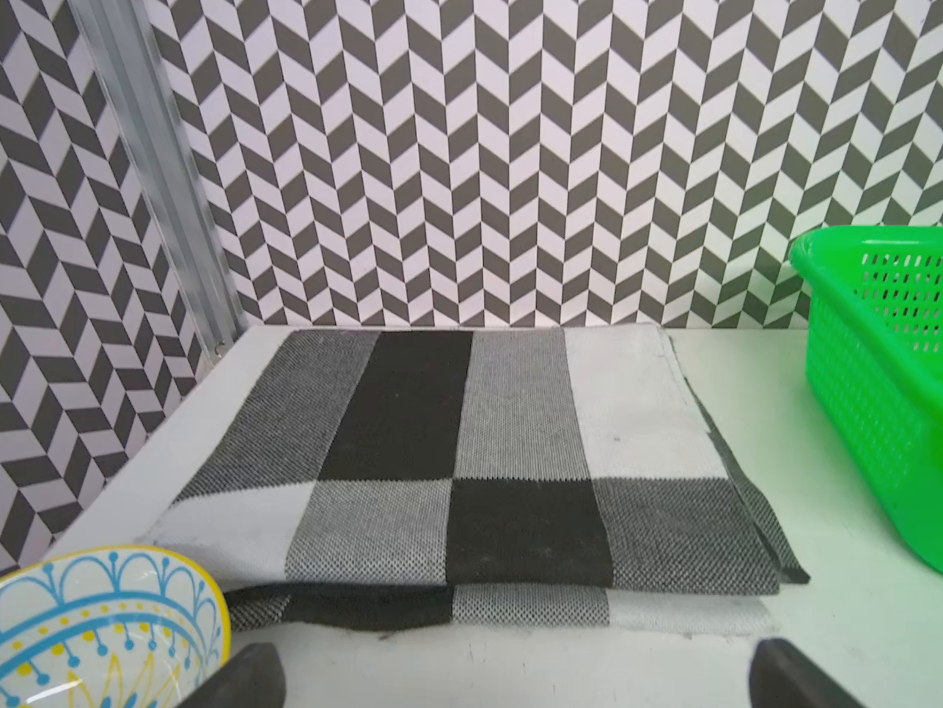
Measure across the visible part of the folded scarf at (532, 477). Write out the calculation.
Actual size ≈ 33.4 cm
Edges: (195, 476), (747, 478)
Size in the image = sqrt((747 - 195)^2 + (478 - 476)^2) = 552 px
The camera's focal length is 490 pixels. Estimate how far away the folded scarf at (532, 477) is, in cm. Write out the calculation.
Depth = focal length * actual size / size in the image = 490 * 33.4 / 552 = 29.6 cm
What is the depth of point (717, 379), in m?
0.381
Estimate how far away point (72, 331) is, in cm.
35.1
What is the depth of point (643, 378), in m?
0.370
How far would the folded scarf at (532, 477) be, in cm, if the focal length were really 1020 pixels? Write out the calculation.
Depth = focal length * actual size / size in the image = 1020 * 33.4 / 552 = 61.7 cm
